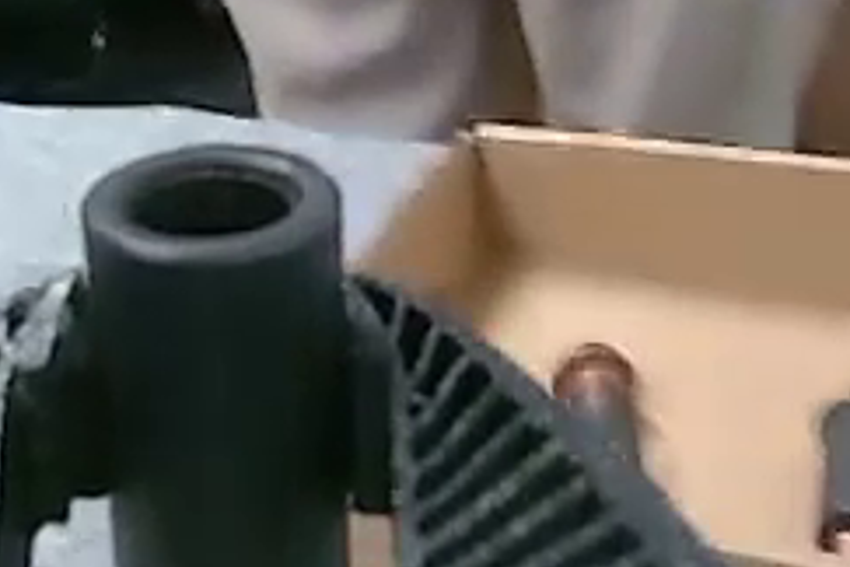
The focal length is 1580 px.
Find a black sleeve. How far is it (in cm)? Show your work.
Position in the image: (215, 407)
Endpoints: (96, 416), (364, 393)
Span in pixels = √((364 - 96)² + (416 - 393)²) = 269 px
Real span ≈ 2.2 cm
Depth = focal length · real span / span in pixels = 1580 · 2.2 / 269 = 12.9 cm
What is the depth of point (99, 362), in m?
0.126
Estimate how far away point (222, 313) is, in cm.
11.9
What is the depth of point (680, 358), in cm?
39.2
